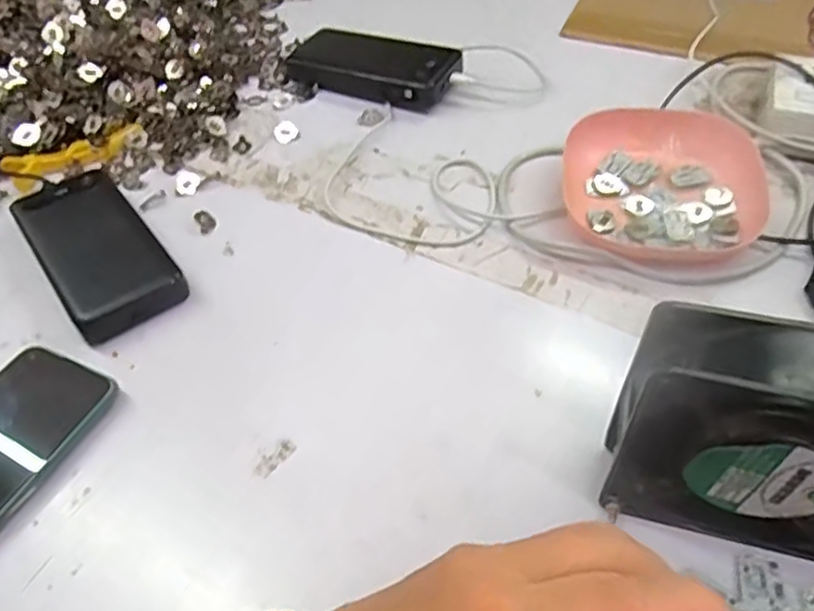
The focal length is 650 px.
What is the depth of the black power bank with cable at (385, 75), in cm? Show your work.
Endpoints: (288, 56), (450, 82)
Physical span ~ 15.4 cm
Span in pixels = sqrt((450 - 288)**2 + (82 - 56)**2) = 164 px
Depth = focal length * physical span / span in pixels = 650 * 15.4 / 164 = 61.0 cm
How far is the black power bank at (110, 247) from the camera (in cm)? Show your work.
Endpoints: (46, 180), (130, 328)
Physical span ~ 12.0 cm
Span in pixels = sqrt((130 - 46)**2 + (328 - 180)**2) = 170 px
Depth = focal length * physical span / span in pixels = 650 * 12.0 / 170 = 45.9 cm
